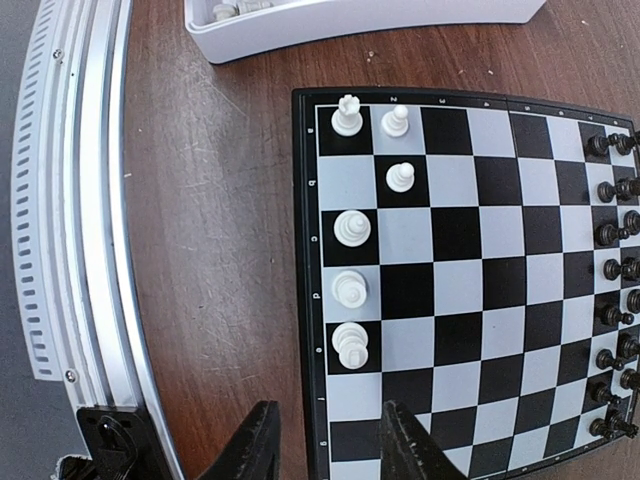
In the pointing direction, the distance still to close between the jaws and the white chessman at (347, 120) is 131 millimeters.
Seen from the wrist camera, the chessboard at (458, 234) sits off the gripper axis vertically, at 13 millimeters up.
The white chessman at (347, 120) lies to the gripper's right.
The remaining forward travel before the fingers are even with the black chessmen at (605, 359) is 67 millimeters.
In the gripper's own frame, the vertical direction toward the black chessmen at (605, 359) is down.
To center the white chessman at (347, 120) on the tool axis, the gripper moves 10 millimeters right and 74 millimeters up.
